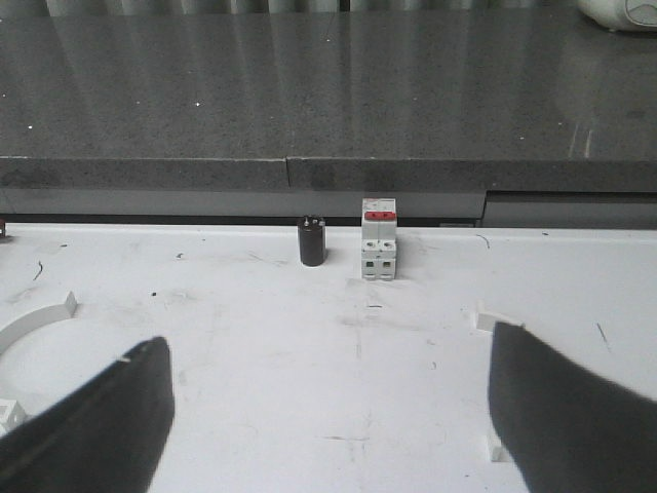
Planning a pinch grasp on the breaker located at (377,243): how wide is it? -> about 3.6 centimeters
